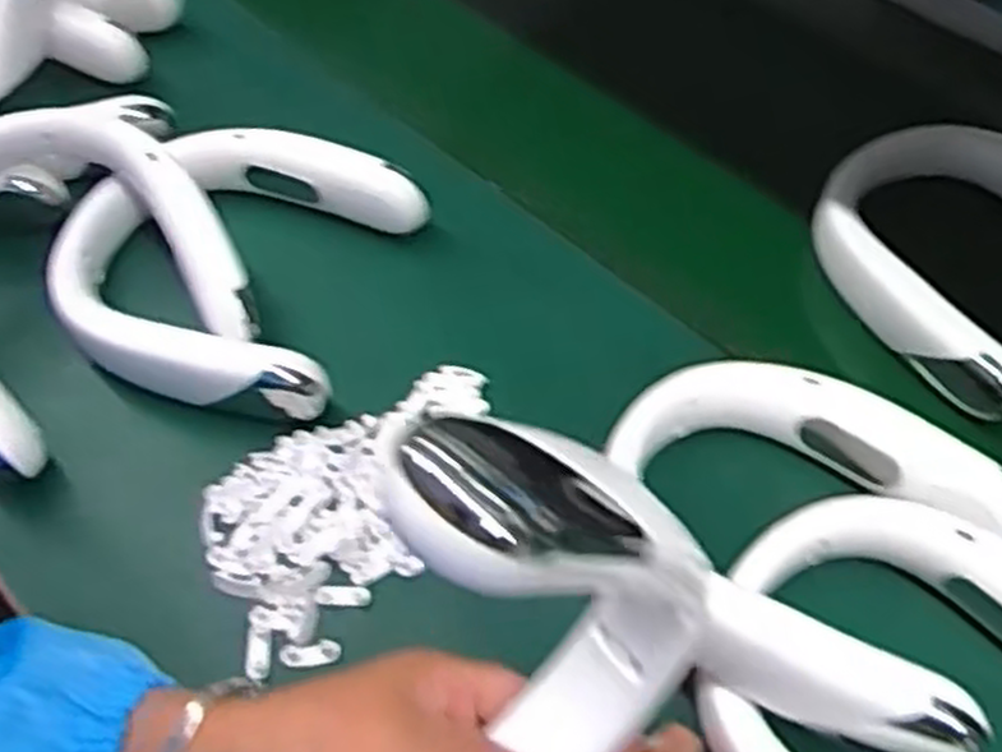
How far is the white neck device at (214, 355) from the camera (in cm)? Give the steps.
Endpoints: (64, 222), (429, 222)
True size ≈ 22.8 cm
Size in pixels = 429 - 64 = 365 px
Focal length ≈ 990 px
Distance from the camera = focal length · true size / size in pixels = 990 · 22.8 / 365 = 61.8 cm
